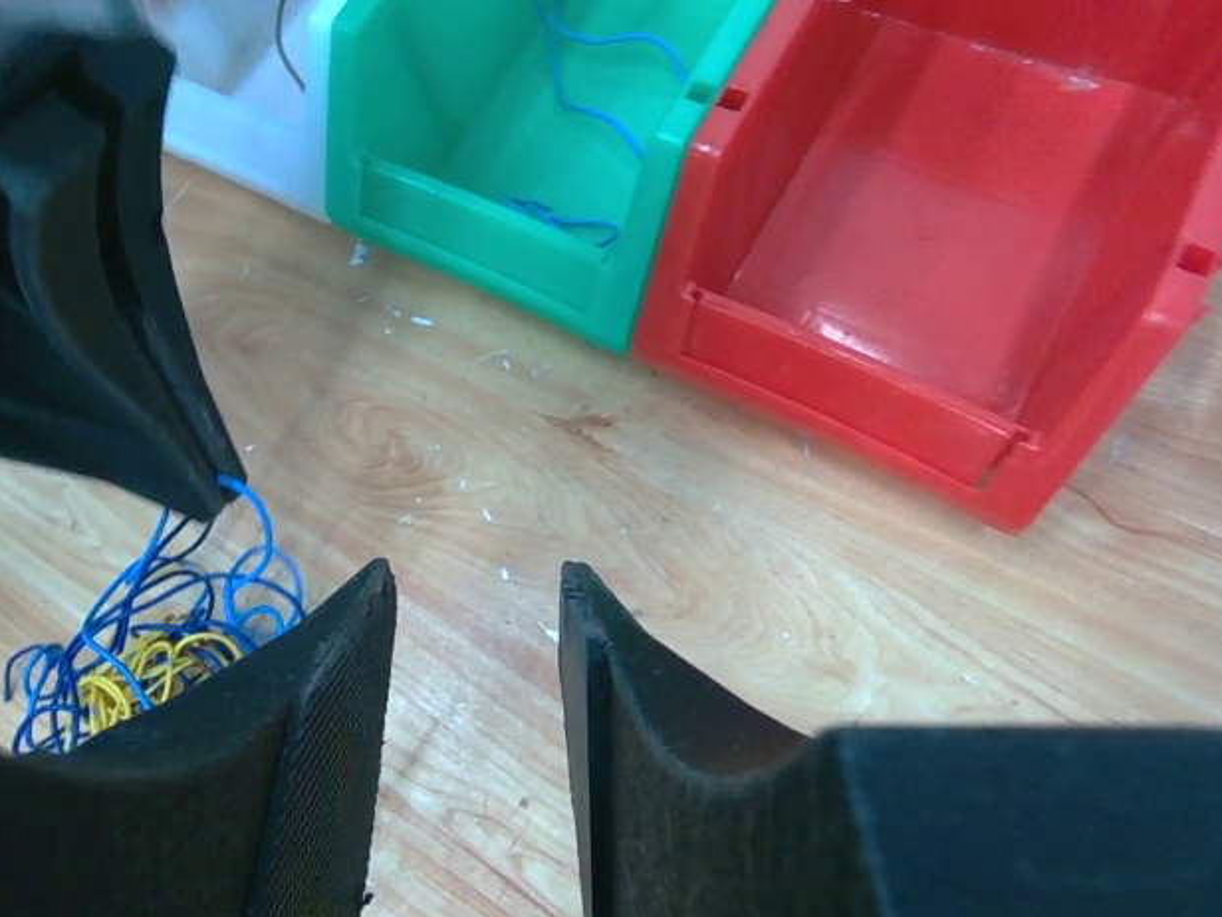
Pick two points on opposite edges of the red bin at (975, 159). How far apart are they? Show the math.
Real size ≈ 12.0 cm
Opposite edges: (742, 63), (1207, 284)
Apparent size = √((1207 - 742)² + (284 - 63)²) = 515 px
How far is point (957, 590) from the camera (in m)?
0.249
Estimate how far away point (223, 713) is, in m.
0.081
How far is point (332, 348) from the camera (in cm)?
32.1
